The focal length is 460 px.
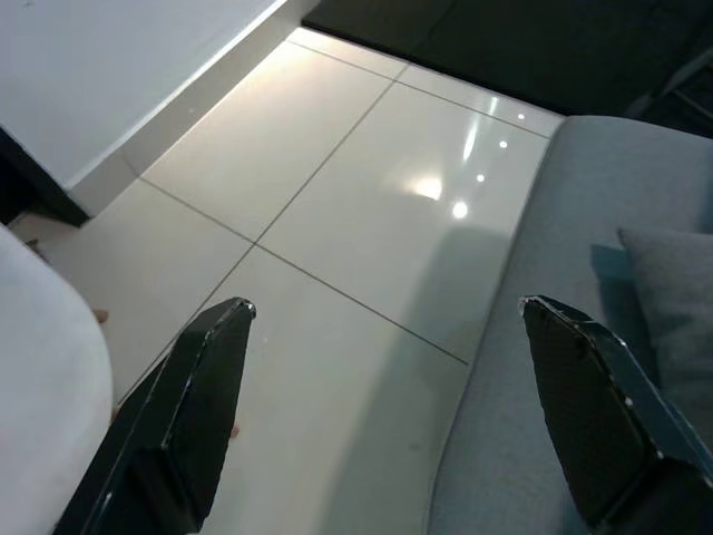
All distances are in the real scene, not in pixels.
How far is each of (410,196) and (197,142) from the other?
0.55 metres

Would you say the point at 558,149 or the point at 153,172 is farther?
the point at 153,172

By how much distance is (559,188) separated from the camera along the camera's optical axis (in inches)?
20.86

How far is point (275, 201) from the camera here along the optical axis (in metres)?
1.02

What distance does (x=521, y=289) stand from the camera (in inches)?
18.63

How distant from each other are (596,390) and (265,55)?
4.403ft

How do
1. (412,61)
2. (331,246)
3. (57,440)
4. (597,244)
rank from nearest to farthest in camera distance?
(57,440) → (597,244) → (331,246) → (412,61)

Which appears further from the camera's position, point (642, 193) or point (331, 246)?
point (331, 246)

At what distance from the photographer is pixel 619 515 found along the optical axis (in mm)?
71

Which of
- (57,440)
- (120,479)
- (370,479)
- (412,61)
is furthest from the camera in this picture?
(412,61)

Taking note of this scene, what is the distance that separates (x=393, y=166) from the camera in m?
1.05

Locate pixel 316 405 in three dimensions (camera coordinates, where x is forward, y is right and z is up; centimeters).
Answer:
(81.3, -7.4, -25.4)

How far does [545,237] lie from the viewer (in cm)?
49.9

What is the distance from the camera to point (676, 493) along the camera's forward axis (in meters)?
0.06

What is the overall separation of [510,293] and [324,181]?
65.2 centimetres

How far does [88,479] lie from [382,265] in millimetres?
871

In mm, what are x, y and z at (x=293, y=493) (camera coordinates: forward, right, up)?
(757, -108, -385)

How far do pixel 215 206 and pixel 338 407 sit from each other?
1.720 feet

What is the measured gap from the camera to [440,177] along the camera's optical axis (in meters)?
1.03

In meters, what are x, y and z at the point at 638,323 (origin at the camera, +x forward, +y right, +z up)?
(0.432, 0.269, -0.058)

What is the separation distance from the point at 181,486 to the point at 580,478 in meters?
0.07

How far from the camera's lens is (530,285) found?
18.48 inches

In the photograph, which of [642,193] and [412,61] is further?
[412,61]
